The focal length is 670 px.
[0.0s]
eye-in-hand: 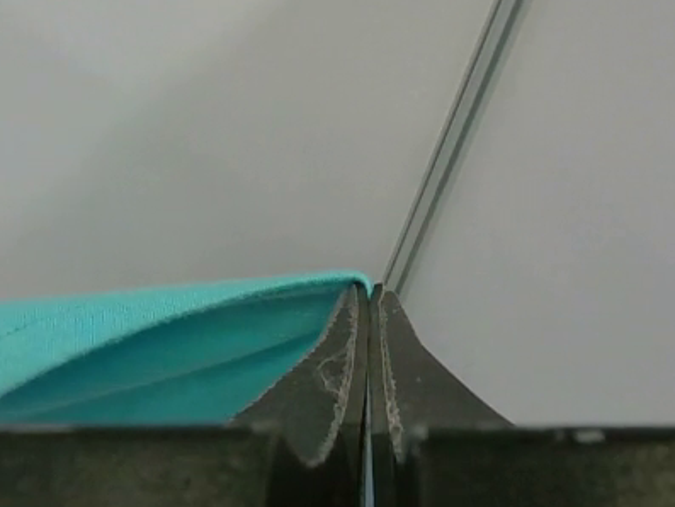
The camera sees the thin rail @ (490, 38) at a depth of 72.7 cm.
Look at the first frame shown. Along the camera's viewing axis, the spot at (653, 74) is 52.1 cm out.
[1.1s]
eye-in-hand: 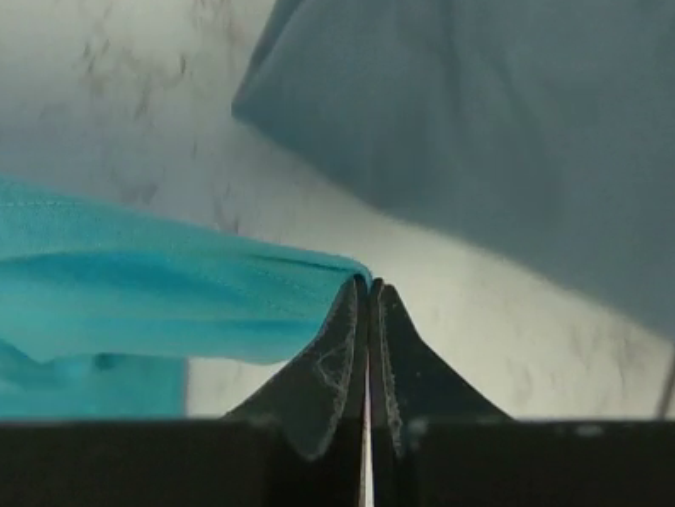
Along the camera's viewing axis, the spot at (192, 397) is 27.3 cm out.
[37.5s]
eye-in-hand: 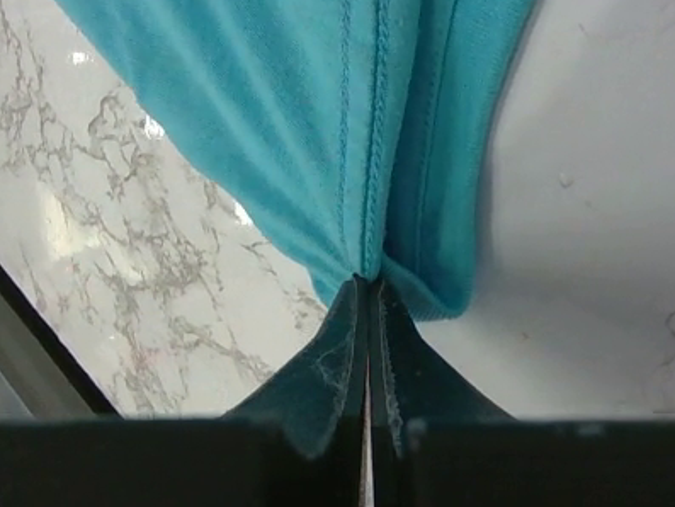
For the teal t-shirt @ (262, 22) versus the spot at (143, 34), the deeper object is the spot at (143, 34).
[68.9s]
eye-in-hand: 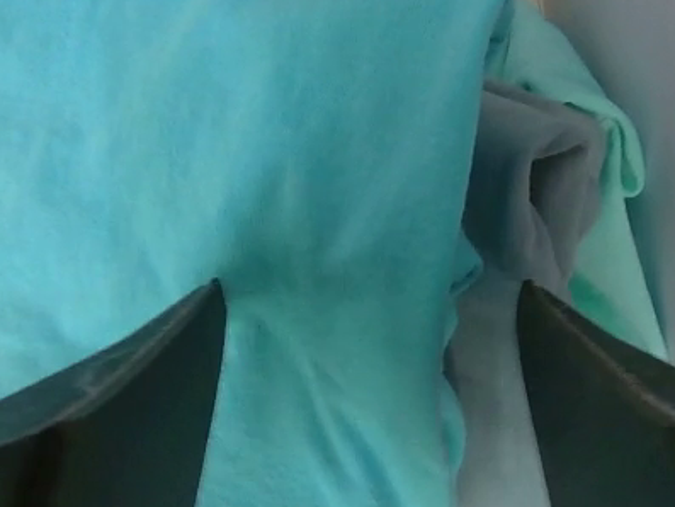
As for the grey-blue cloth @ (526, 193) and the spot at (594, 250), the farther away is the spot at (594, 250).
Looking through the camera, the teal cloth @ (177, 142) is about 15.5 cm away.
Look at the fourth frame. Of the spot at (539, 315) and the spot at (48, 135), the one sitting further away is the spot at (48, 135).
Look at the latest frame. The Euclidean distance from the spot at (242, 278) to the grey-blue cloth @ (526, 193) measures 6.8 cm.
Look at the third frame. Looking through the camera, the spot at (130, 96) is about 22.0 cm away.
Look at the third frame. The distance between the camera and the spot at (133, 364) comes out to 33.3 cm.
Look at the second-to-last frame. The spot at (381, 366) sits 9.9 cm from the camera.
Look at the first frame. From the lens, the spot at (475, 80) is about 75.2 cm away.
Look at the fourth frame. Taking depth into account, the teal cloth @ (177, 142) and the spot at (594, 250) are 13.3 cm apart.
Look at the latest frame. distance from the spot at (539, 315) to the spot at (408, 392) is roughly 3.5 cm
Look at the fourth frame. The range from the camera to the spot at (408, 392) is 14.7 cm.
